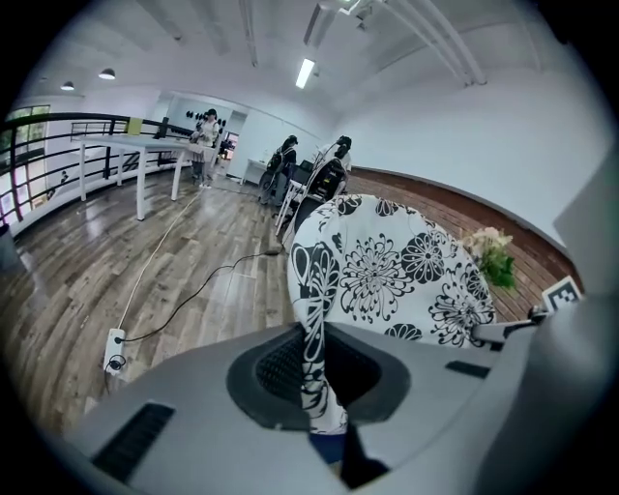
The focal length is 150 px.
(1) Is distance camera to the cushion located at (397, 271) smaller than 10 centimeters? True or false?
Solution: False
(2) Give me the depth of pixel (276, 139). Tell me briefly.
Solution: Looks like 351 centimeters.
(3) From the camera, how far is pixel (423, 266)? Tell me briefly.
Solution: Close to 18 centimeters.
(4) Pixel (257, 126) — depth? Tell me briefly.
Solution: Close to 323 centimeters.
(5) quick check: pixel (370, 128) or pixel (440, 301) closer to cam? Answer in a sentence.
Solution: That would be pixel (440, 301).
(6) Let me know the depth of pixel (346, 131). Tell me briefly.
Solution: Looks like 284 centimeters.
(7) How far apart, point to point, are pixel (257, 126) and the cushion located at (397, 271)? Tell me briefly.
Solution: Close to 485 centimeters.
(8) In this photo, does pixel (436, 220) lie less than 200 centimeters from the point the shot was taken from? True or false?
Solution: True
